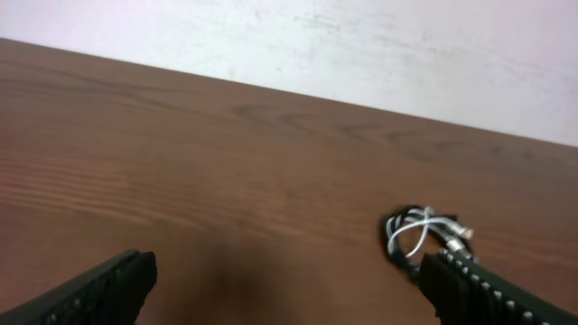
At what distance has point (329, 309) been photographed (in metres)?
0.297

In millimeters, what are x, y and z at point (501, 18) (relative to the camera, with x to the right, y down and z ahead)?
(369, -253, 509)

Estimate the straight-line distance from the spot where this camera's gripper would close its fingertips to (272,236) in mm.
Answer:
254

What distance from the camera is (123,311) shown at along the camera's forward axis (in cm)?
7.9

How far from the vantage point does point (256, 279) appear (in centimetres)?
30.2

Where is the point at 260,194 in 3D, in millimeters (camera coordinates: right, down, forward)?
(-40, 41, 385)

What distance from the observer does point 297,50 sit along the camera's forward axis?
1.761 feet

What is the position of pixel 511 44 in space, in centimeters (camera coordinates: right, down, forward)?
(41.0, -22.0, 54.0)

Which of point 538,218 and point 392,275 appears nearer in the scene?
point 392,275

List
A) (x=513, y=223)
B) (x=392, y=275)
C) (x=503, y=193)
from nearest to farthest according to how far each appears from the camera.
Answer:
(x=392, y=275) → (x=513, y=223) → (x=503, y=193)

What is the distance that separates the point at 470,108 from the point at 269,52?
17.52 inches

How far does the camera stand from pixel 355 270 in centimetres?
33.6

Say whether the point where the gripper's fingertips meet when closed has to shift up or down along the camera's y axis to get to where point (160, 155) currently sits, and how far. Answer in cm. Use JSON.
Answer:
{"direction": "up", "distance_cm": 4.3}

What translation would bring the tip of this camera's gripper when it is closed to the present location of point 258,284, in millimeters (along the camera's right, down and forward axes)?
(-32, 91, 203)

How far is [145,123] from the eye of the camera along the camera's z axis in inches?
17.12

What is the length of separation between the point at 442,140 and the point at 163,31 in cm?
57.0

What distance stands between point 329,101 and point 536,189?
16.69 inches

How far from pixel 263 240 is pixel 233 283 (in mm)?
60

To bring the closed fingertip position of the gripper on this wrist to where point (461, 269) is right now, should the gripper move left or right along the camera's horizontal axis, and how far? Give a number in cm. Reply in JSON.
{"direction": "right", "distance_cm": 4.6}

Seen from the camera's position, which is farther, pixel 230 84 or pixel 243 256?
pixel 230 84

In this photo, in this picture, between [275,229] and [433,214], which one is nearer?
[275,229]

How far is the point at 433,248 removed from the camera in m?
0.385

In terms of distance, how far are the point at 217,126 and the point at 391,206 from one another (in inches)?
11.47

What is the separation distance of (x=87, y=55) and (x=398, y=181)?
590 millimetres

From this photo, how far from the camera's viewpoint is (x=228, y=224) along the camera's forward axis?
1.123 ft

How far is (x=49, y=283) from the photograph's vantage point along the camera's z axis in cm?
25.7

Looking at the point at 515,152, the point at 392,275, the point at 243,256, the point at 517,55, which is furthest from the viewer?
the point at 515,152
